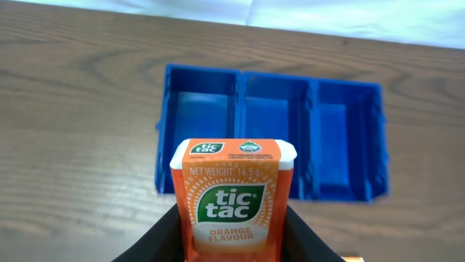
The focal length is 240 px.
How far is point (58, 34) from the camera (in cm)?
37.7
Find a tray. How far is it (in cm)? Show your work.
Position in the image: (314, 121)
Endpoints: (159, 128), (383, 138)
Apparent span = sqrt((383 - 159)^2 + (138 - 128)^2) = 224 px
Actual span ≈ 29.0 cm
Distance = focal length * actual span / apparent span = 240 * 29.0 / 224 = 31.1 cm
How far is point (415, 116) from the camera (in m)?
0.42
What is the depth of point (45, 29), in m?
0.38
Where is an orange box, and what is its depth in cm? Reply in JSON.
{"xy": [231, 173], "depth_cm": 6.7}
